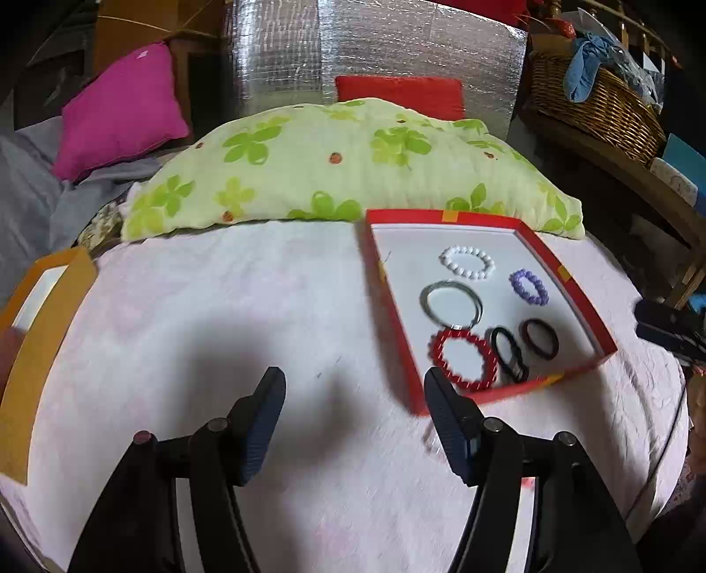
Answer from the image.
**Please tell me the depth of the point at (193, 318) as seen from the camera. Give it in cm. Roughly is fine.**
24 centimeters

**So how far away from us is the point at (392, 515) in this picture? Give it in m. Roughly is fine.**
0.14 meters

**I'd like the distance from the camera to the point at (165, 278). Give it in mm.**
279 millimeters

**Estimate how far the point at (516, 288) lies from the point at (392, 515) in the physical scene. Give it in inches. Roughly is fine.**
11 inches

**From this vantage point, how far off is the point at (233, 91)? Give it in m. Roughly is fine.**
0.64 meters

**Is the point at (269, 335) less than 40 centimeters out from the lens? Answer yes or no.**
yes

